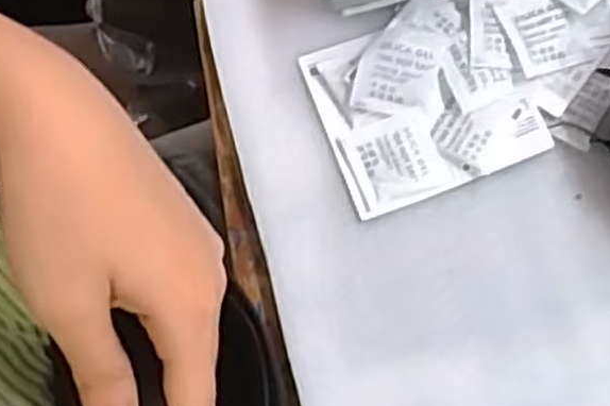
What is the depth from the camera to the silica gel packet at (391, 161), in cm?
39.9
